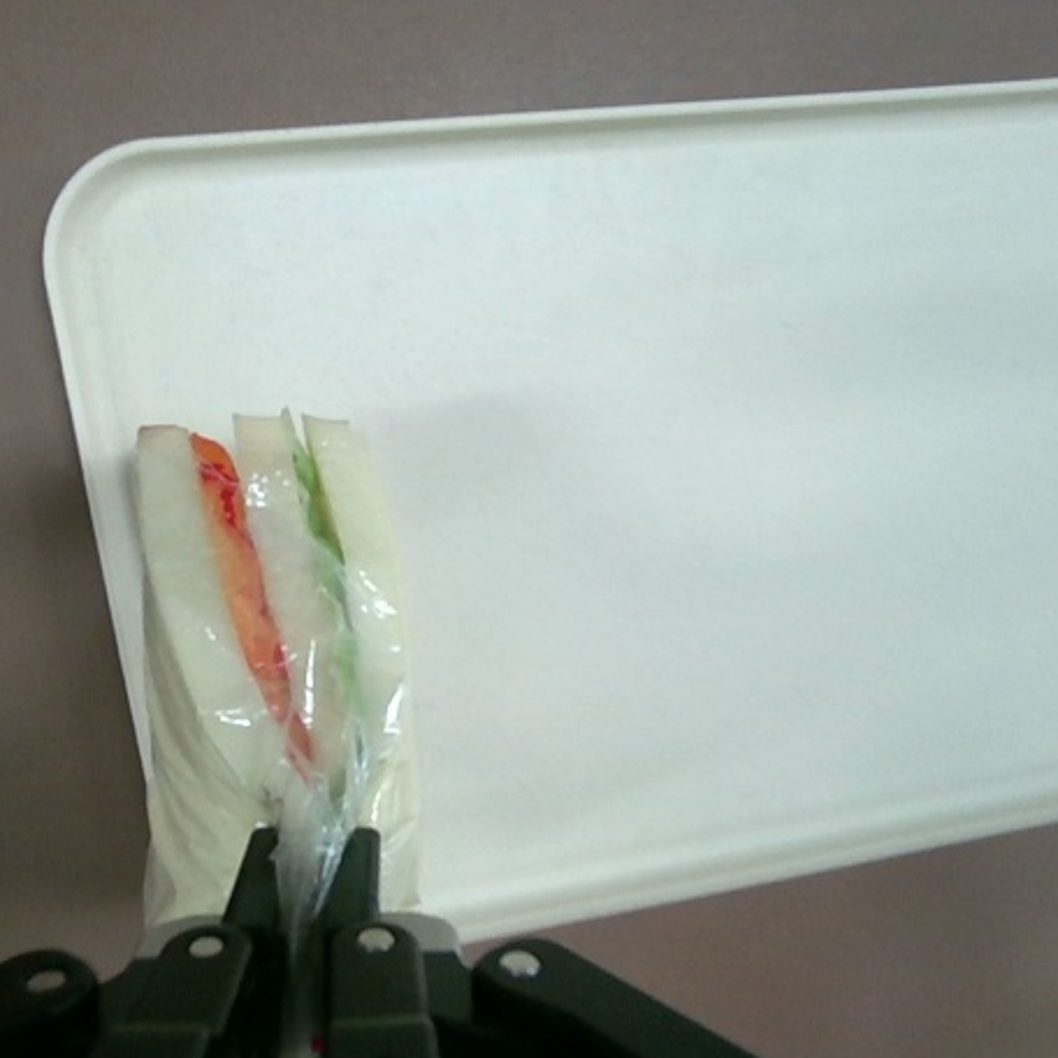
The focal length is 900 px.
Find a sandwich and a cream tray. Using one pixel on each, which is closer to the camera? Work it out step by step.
Sandwich: at (274, 648), depth ≈ 17.5 cm
Cream tray: at (736, 462), depth ≈ 30.7 cm
Depths: 17.5 < 30.7
Closer: sandwich
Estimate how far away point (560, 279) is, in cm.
28.3
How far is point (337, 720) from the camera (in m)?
0.168
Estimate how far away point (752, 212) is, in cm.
28.9
